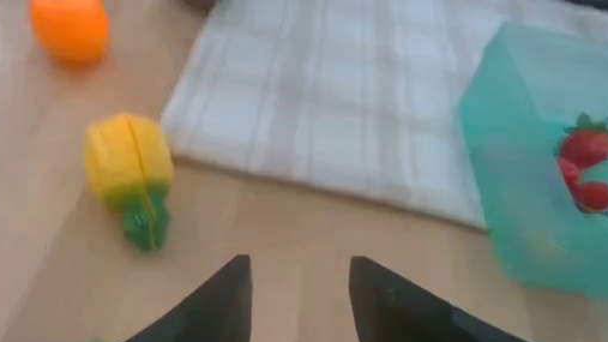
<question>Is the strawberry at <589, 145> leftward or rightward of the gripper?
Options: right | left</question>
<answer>right</answer>
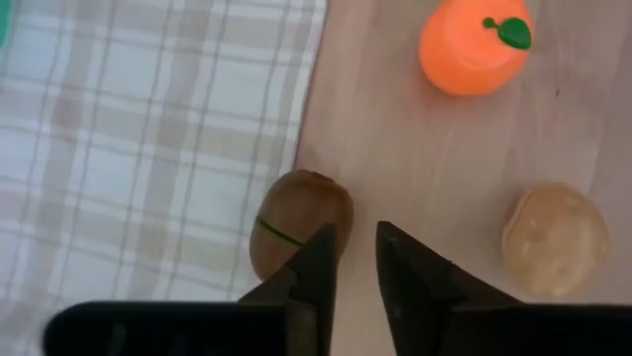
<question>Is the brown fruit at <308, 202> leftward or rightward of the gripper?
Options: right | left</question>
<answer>left</answer>
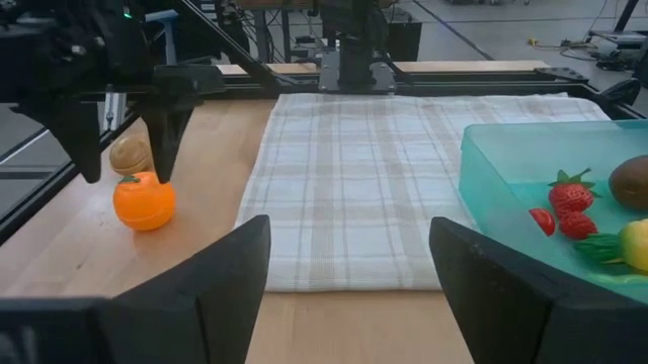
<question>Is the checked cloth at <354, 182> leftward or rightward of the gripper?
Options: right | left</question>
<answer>right</answer>
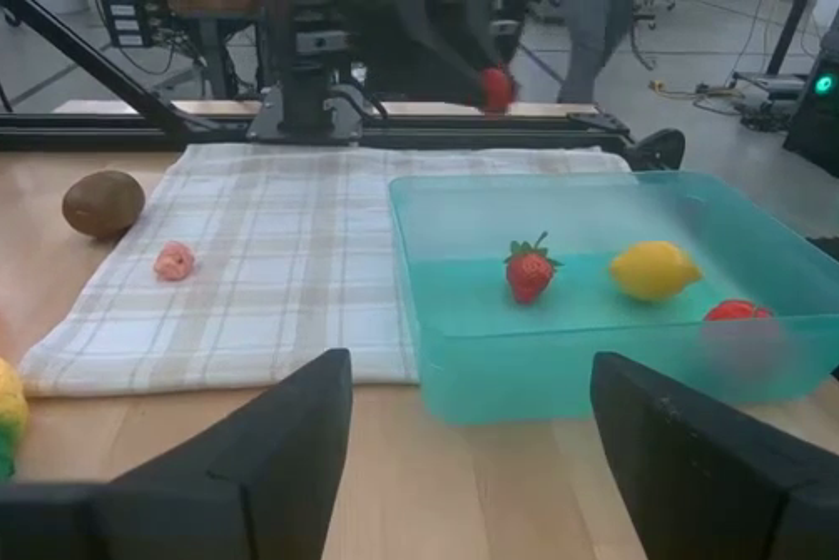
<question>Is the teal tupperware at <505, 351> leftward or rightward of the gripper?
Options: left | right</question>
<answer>right</answer>
